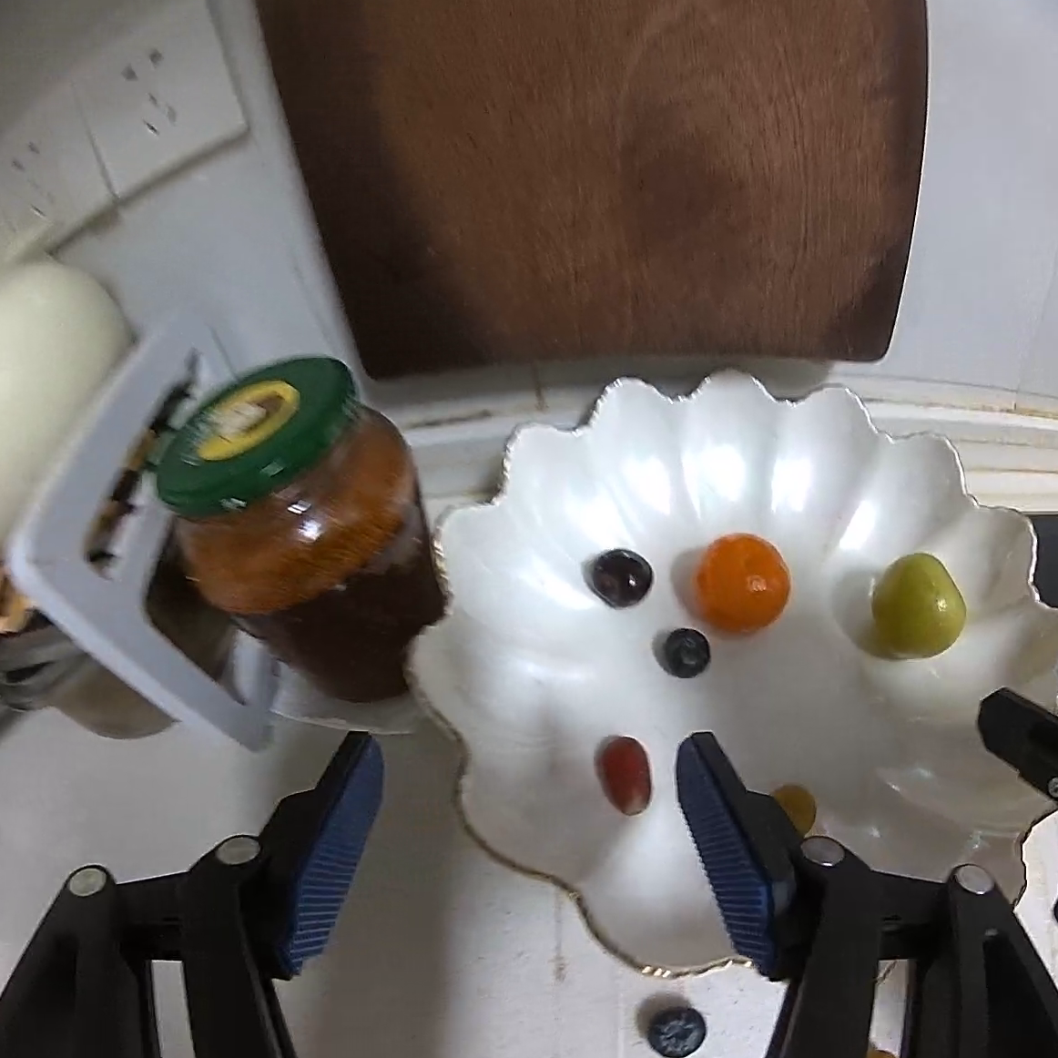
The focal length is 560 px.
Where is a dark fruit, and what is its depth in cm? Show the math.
Location: (618, 573)
Edges: (599, 555), (642, 598)
Apparent size = √((642 - 599)² + (598 - 555)²) = 61 px
Actual size ≈ 2.8 cm
Distance from the camera = focal length × actual size / apparent size = 560 × 2.8 / 61 = 25.7 cm
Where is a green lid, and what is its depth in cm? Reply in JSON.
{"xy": [264, 429], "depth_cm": 16.6}
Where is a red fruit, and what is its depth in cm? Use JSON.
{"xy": [624, 769], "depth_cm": 20.7}
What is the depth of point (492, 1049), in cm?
16.5
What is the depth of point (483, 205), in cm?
18.6
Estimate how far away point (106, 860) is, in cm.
22.5
